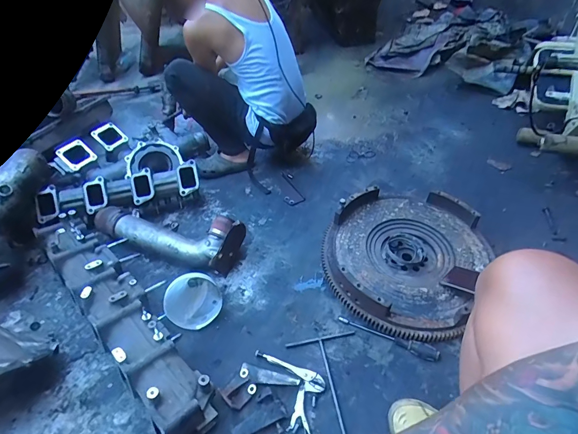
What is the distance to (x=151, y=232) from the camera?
1.058m

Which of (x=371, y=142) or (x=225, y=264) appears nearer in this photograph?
(x=225, y=264)

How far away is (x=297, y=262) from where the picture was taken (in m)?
1.090

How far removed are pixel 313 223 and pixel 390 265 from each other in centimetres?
30.7

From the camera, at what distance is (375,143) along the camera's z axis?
1.454 meters

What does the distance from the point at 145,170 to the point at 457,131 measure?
1.261 m

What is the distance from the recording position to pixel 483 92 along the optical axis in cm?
162.5

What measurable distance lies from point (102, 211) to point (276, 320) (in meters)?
0.662

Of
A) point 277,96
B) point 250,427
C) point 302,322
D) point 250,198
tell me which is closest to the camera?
point 250,427

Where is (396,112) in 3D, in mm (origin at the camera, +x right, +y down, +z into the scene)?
(483, -467, 1581)

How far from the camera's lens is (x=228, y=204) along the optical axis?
1259 mm

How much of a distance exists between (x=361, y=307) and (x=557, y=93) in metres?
1.136

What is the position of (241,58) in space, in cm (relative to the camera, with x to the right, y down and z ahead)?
(-14.8, -49.1, 109.4)

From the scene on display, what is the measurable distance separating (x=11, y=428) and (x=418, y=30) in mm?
2189

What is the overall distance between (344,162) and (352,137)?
0.147 m

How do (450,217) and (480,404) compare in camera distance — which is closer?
(480,404)

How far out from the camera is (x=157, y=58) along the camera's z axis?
5.930 feet

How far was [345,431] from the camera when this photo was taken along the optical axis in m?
0.743

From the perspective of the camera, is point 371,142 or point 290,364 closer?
point 290,364

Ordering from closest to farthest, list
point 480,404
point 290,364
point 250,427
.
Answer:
point 480,404 → point 250,427 → point 290,364

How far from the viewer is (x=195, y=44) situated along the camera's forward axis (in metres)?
1.093

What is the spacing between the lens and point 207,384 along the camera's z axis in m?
0.751

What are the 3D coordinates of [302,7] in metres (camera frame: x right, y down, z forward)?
(0.062, -0.965, 1.627)
